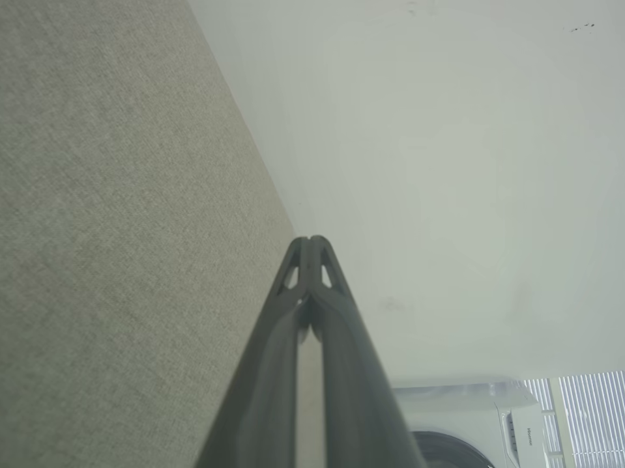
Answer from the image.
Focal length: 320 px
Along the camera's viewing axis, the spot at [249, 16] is 0.497 metres out.
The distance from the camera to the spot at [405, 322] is 0.954 metres.
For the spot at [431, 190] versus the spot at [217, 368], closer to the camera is the spot at [217, 368].
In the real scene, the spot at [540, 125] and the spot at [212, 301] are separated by 0.653 metres, point to point.
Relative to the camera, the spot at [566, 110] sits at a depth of 0.549 metres.
